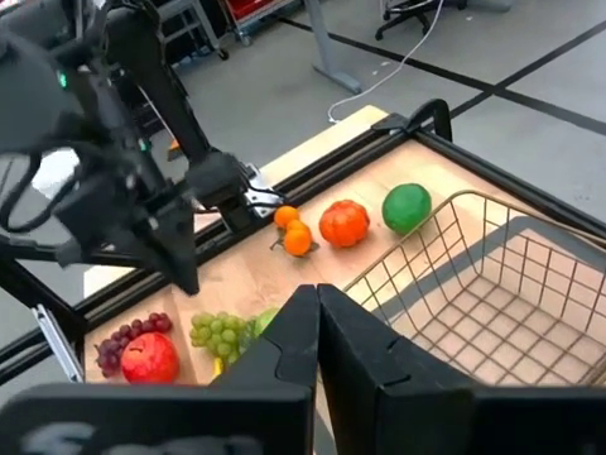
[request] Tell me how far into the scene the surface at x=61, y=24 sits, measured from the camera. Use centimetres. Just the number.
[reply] 30.8
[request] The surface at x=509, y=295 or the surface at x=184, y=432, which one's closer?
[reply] surface at x=184, y=432
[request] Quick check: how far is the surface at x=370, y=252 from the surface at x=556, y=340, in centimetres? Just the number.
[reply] 26.1
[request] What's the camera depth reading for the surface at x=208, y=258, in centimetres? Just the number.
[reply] 74.5
